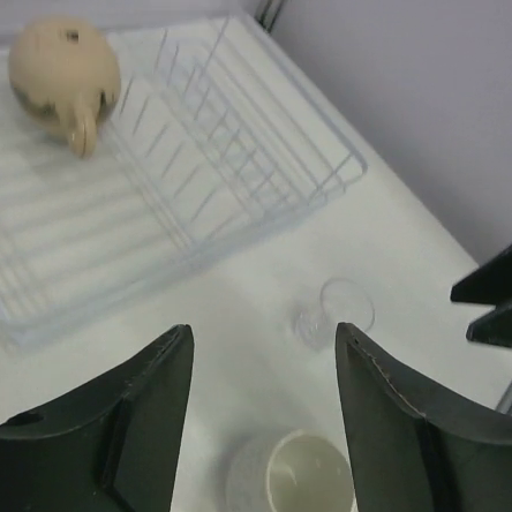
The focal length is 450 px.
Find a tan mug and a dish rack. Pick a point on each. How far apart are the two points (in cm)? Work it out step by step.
Tan mug: pixel (62, 62), depth ≈ 40.0 cm
Dish rack: pixel (203, 166), depth ≈ 55.6 cm
Gap across the image ≈ 12.1 cm
Depth gap = 55.6 - 40.0 = 15.6 cm
Total distance = sqrt(gap across the image^2 + depth gap^2) = sqrt(12.1^2 + 15.6^2) = 19.7 cm
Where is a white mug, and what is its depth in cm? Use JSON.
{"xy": [288, 484], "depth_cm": 38.4}
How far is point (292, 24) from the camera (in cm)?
78.6
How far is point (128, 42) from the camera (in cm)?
61.2
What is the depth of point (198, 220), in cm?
51.3
